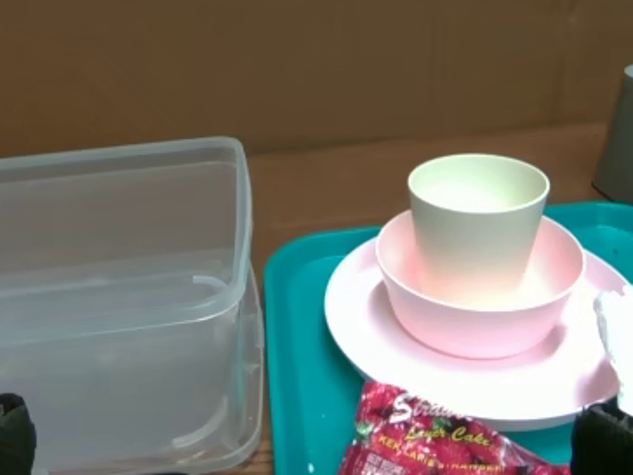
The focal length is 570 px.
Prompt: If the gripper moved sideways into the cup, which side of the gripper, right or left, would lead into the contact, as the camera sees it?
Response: Right.

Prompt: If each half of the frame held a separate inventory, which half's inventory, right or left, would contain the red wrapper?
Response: Right.

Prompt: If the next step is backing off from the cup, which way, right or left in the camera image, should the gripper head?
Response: Left.

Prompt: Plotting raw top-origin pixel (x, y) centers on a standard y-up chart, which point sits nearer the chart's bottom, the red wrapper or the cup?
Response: The cup.

